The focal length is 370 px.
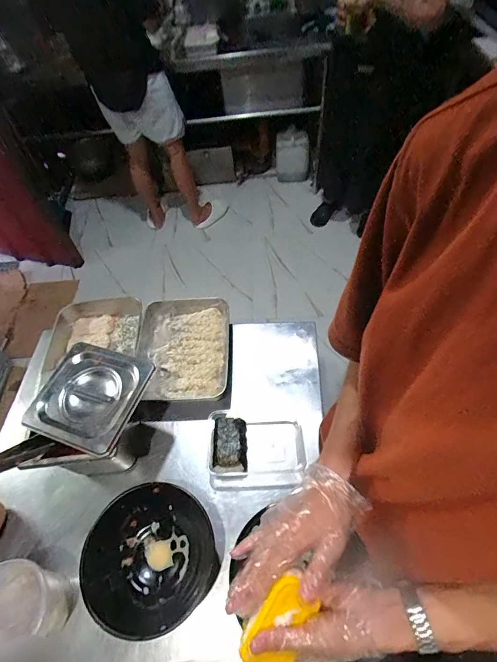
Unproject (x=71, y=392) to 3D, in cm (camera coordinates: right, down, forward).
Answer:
(-29.6, 10.4, 62.8)

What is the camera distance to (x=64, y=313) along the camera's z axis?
2.821 feet

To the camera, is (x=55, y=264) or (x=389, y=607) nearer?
(x=389, y=607)

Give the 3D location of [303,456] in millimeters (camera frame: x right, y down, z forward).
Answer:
(100, 230, 685)

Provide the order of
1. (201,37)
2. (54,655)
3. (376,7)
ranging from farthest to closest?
(201,37), (376,7), (54,655)

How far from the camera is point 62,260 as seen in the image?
6.844ft

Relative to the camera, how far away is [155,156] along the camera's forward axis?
222.4 centimetres

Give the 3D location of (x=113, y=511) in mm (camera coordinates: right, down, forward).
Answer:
(-216, 289, 600)

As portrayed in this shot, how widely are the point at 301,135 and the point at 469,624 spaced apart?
2.566 meters

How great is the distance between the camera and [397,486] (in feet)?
1.295

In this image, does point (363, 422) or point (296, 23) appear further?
point (296, 23)

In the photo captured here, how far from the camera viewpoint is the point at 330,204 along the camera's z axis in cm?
231.1

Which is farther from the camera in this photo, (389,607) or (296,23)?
(296,23)

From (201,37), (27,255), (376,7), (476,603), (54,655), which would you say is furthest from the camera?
(27,255)

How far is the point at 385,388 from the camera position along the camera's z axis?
0.392 m

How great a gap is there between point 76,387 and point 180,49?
188.7 centimetres

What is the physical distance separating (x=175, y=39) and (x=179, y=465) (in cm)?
195.8

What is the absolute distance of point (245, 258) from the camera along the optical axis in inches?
86.36

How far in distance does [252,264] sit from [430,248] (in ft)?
6.238

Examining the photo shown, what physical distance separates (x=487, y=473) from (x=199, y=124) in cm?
218.1

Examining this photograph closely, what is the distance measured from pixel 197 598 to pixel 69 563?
24.3 cm

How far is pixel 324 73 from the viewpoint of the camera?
2019 mm

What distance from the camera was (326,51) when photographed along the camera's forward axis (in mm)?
1987
